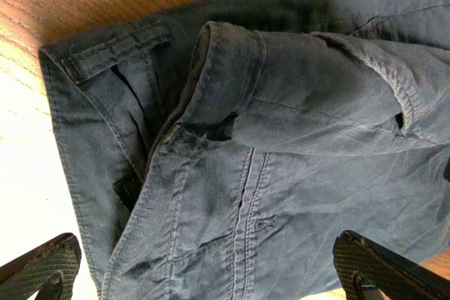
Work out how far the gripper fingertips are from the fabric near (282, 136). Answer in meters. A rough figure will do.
0.08 m
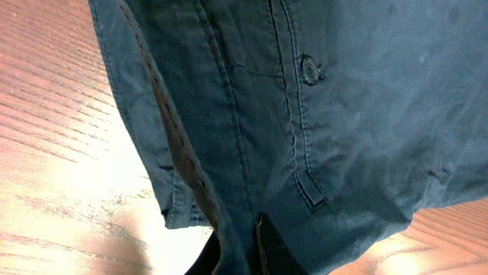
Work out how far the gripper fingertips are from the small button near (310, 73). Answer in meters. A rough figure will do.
0.14 m
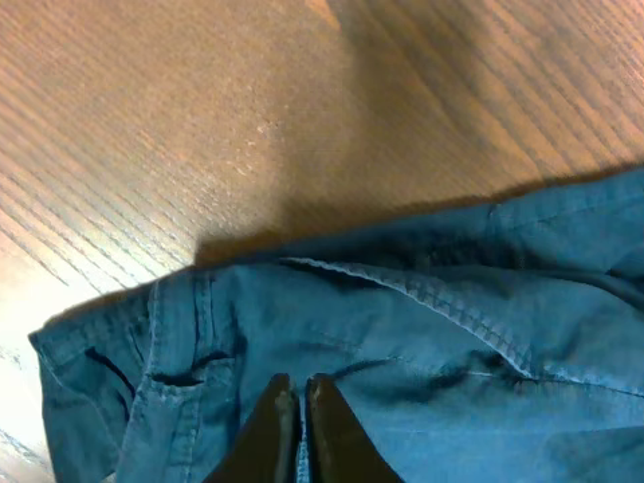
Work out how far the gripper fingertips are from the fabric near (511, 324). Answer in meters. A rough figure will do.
0.14 m
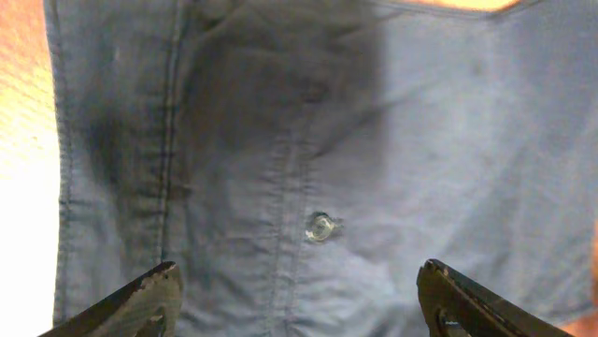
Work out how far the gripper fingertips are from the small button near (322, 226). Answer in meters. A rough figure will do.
0.10 m
